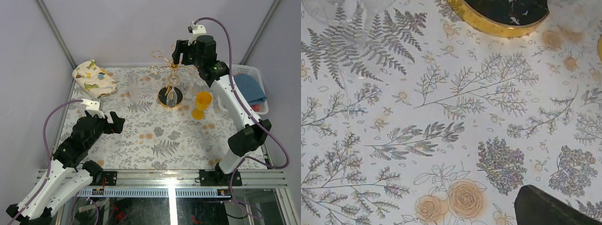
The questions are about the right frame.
Please compute the straight-line distance between the spot at pixel 464,192 and the spot at pixel 559,66.
A: 11.9 cm
B: 6.4 cm
C: 3.5 cm
D: 22.0 cm
D: 22.0 cm
How far does the spot at pixel 469,153 sit from the spot at pixel 422,207?
A: 3.7 cm
B: 17.7 cm
C: 8.0 cm
D: 38.7 cm
C: 8.0 cm
What's the distance from my viewpoint to the spot at pixel 377,198?
A: 37.1 cm
B: 18.2 cm
A: 37.1 cm
The spot at pixel 442,19 and the spot at pixel 357,211: distance?
A: 25.2 cm
B: 47.9 cm
A: 25.2 cm
Which of the spot at pixel 464,192 and the spot at pixel 559,66 is at the front, depth-wise?
A: the spot at pixel 464,192
B: the spot at pixel 559,66
A: the spot at pixel 464,192
Please compare the spot at pixel 469,153 and the spot at pixel 357,211 and say which is nearer to the camera.
A: the spot at pixel 357,211
B: the spot at pixel 469,153
A: the spot at pixel 357,211
Who's closer to the camera, the spot at pixel 442,19 or the spot at pixel 422,207?
A: the spot at pixel 422,207
B: the spot at pixel 442,19
A: the spot at pixel 422,207
